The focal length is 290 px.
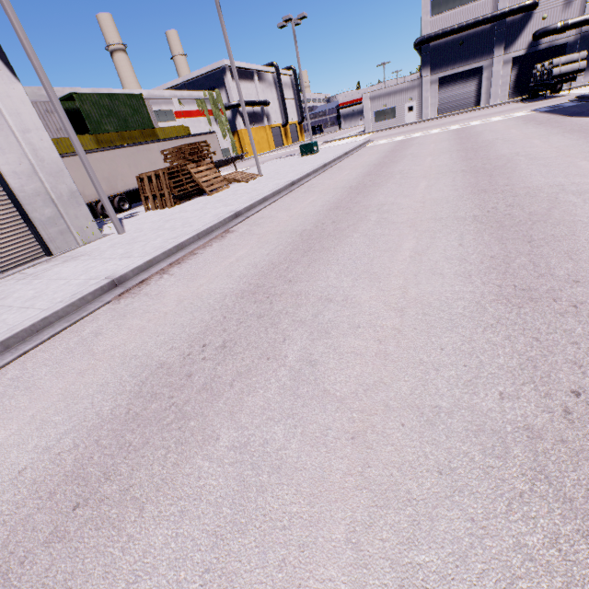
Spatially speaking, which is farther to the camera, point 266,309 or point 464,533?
point 266,309

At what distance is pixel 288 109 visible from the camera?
74.5 m

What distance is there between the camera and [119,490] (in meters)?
2.37

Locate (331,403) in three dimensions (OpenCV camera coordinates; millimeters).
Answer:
(338, 989, 2670)

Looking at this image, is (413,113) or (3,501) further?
(413,113)

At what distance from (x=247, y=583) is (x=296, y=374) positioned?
5.42 ft

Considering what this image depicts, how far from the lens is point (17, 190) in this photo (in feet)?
32.6

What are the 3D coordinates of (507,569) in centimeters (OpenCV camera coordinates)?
(110, 142, 153)

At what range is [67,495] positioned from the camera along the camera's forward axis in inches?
95.5

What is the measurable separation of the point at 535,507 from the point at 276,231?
23.7ft

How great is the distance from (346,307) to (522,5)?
49.1 m

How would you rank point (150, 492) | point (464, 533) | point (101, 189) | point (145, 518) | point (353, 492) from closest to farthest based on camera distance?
point (464, 533), point (353, 492), point (145, 518), point (150, 492), point (101, 189)

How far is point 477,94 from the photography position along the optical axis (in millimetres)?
38438

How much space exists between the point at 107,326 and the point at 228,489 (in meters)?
4.08

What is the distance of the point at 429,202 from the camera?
7422mm

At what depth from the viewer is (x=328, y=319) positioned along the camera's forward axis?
151 inches

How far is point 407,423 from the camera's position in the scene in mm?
2344

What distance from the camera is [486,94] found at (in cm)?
3788

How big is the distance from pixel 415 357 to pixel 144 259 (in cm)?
677

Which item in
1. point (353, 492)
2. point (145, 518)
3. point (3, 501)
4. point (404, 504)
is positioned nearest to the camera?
point (404, 504)

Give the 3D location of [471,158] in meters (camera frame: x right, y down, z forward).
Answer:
(6.66, -5.11, 11.08)

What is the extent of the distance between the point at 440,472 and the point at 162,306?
15.9 ft
